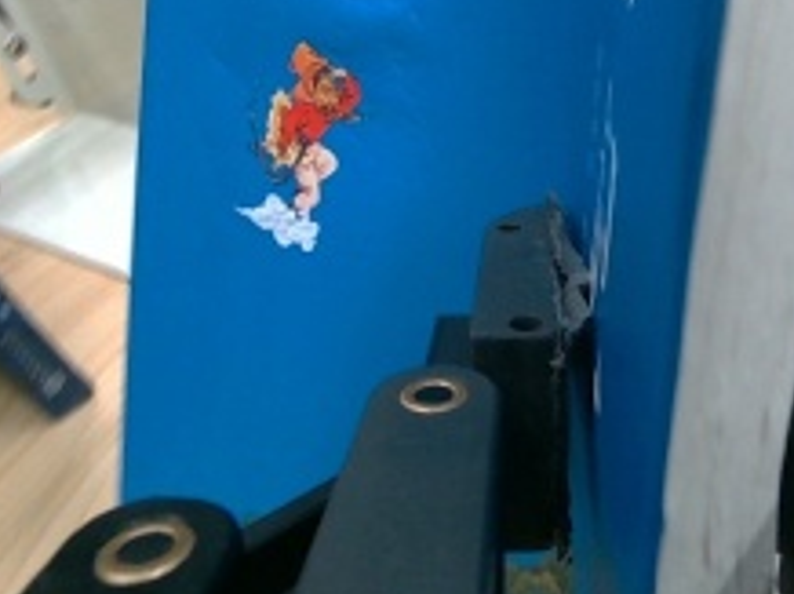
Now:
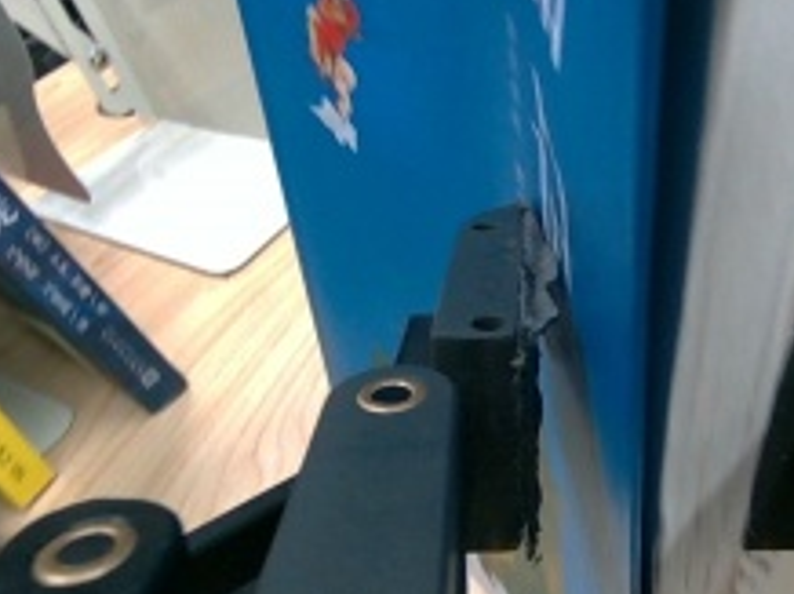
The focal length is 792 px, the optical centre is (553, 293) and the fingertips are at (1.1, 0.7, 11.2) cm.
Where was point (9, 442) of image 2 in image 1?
out of view
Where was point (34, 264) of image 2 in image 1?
out of view
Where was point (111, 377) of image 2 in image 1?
[10, 382]
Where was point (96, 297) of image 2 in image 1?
out of view
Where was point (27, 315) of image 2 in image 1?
out of view
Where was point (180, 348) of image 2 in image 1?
[89, 352]
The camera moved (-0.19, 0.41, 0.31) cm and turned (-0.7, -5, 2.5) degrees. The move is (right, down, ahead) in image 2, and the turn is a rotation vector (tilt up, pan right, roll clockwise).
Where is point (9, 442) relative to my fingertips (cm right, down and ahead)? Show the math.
Same point in image 1: out of view, so can't triangulate
Estimated depth ≈ 23.0 cm
Right of the camera ≈ -16.0 cm
Down from the camera ≈ 4.4 cm
Offset = (right, down, depth) - fingertips = (-16.0, 4.4, 23.0) - (1.1, 0.7, 11.2) = (-17.1, 3.7, 11.8) cm
Between the fingers? no
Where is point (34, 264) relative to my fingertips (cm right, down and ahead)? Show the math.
Same point in image 1: out of view, so can't triangulate
Estimated depth ≈ 21.6 cm
Right of the camera = (x - centre x) * depth / focal length = (34 - 553) * 21.6 / 792 = -14.2 cm
Down from the camera = (y - centre y) * depth / focal length = (264 - 293) * 21.6 / 792 = -0.8 cm
Offset = (right, down, depth) - fingertips = (-14.2, -0.8, 21.6) - (1.1, 0.7, 11.2) = (-15.3, -1.5, 10.4) cm
Between the fingers? no
